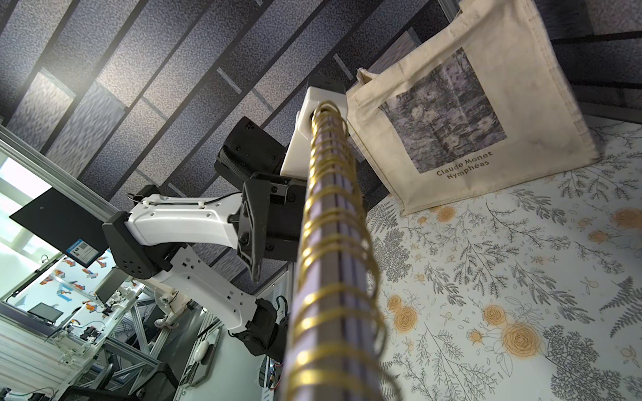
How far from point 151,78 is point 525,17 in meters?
0.754

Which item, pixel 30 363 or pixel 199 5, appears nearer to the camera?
pixel 199 5

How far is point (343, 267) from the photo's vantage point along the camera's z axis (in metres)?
0.056

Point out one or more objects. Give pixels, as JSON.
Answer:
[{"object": "gold metal wire spiral", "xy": [331, 242]}]

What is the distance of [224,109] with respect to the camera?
27.24 inches

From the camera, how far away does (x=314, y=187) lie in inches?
3.11

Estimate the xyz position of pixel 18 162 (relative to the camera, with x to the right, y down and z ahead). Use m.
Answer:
(-0.790, -0.092, 0.703)

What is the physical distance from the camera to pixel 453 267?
0.463m

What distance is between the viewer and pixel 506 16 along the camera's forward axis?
0.374m

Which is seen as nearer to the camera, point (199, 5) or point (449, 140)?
point (449, 140)

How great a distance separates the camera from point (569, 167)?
0.421 m

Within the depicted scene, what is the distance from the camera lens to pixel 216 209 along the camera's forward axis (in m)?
0.364

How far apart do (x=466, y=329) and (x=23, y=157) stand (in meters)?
1.059

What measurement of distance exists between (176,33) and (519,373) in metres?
0.844

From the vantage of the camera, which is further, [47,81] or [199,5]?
[47,81]

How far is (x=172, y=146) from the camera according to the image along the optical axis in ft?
2.375

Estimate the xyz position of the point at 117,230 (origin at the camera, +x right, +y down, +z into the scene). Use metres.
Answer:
(-0.297, 0.041, 0.393)

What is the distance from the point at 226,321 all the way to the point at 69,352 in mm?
3258
